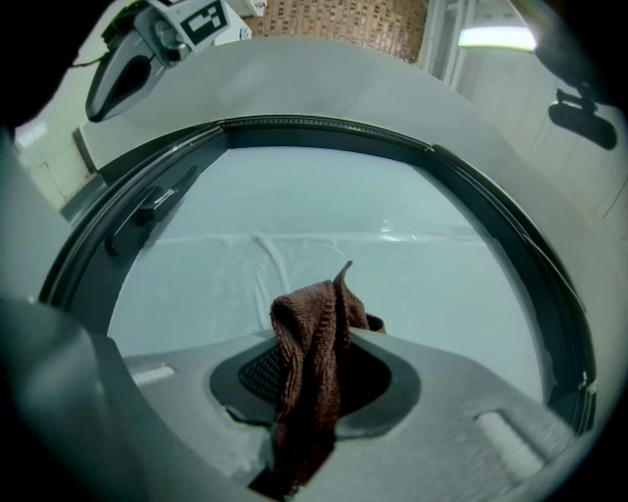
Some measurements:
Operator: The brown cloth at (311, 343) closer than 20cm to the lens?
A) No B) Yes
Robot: B
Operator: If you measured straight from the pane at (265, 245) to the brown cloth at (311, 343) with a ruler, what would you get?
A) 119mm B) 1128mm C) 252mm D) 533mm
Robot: A
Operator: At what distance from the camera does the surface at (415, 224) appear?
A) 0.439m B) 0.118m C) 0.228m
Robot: C
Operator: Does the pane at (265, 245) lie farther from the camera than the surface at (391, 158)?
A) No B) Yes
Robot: A
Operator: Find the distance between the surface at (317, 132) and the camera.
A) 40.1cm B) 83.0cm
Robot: A
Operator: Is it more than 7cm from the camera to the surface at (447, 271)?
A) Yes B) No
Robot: A
